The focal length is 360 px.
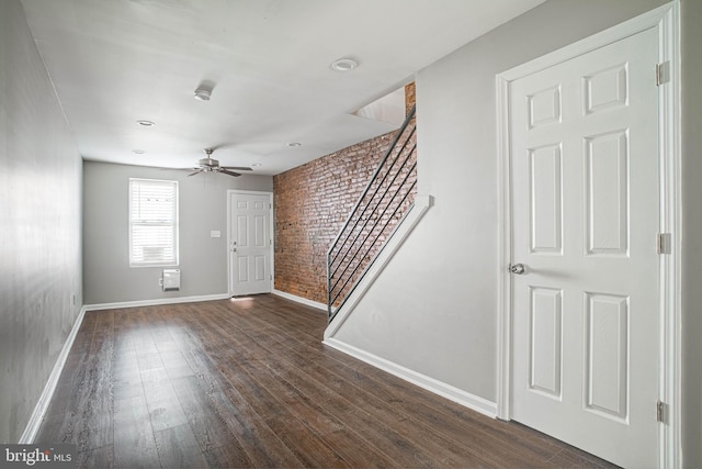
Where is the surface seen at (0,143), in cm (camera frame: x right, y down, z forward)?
(-168, -44, 172)

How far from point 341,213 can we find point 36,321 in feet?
12.4

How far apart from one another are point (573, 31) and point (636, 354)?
5.70ft

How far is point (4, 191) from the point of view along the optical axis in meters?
1.79

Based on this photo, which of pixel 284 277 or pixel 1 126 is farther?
pixel 284 277

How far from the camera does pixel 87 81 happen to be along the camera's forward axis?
9.96 feet

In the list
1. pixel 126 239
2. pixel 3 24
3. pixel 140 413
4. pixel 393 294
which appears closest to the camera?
pixel 3 24

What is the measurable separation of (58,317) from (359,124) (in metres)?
3.67

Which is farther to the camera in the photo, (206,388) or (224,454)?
(206,388)

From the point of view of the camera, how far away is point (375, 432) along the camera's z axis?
2.22 meters

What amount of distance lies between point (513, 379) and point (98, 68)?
3772 millimetres

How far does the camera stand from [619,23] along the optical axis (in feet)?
5.97

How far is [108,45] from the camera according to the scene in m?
2.48

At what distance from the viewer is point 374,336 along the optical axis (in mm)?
3410

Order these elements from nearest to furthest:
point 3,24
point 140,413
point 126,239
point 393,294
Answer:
point 3,24, point 140,413, point 393,294, point 126,239

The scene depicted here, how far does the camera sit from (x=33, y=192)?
242 centimetres

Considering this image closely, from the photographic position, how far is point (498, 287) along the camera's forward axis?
2.35 m

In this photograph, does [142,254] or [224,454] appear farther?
[142,254]

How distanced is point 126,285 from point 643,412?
23.3 feet

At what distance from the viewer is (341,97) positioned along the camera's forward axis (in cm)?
349

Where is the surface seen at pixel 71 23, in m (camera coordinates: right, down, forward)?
(-1.73, -1.30, 2.23)

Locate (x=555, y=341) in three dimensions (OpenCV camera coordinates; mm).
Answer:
(1191, 619, 2098)

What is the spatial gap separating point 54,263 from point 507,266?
3746 mm
